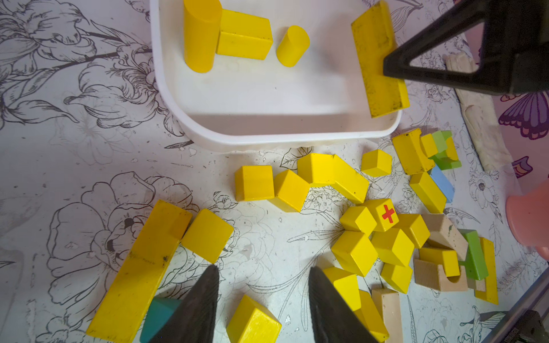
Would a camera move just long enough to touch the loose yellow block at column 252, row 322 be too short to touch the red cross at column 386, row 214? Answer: yes
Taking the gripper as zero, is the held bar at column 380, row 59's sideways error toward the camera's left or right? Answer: right
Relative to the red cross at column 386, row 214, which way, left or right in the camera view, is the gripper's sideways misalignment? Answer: left
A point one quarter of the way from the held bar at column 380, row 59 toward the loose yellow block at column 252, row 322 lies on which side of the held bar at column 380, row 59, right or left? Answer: left
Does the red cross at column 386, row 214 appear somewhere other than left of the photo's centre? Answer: yes
